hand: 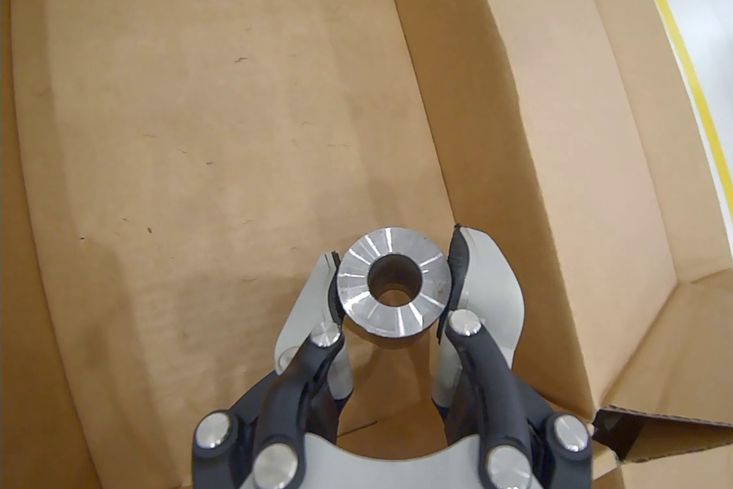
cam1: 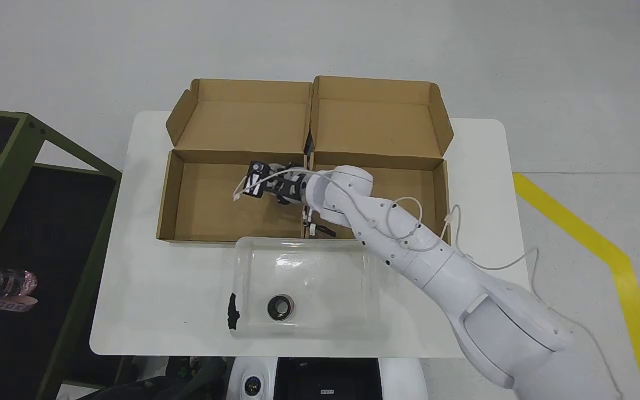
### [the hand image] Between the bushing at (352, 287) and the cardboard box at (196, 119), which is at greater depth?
the cardboard box

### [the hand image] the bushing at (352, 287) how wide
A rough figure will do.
4 centimeters

